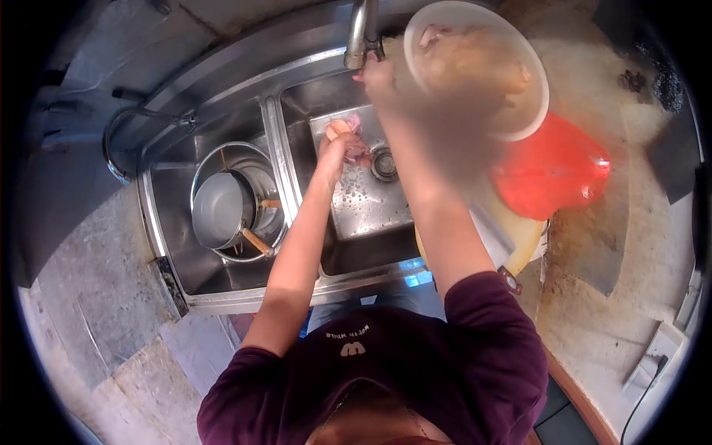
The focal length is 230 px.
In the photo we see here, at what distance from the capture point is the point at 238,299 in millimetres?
541

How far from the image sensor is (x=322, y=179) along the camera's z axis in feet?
1.281

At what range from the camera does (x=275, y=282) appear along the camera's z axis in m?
0.328

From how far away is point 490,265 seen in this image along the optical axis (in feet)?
0.753

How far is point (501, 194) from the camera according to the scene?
0.404 metres

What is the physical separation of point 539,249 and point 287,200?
0.649 meters

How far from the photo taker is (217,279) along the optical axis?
0.728 m

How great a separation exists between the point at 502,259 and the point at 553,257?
0.191 metres

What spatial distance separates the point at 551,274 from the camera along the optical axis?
0.459 m

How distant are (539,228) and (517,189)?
0.166 m

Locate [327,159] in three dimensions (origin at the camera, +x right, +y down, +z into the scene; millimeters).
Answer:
(-61, -108, 388)

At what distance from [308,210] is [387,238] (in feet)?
1.466

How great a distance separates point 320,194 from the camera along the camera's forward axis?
1.270 feet

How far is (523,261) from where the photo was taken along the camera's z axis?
46.5cm

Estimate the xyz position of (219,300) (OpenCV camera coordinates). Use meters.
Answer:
(-0.416, 0.233, 0.542)

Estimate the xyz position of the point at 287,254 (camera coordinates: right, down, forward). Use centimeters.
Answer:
(-11.8, 5.4, 34.9)
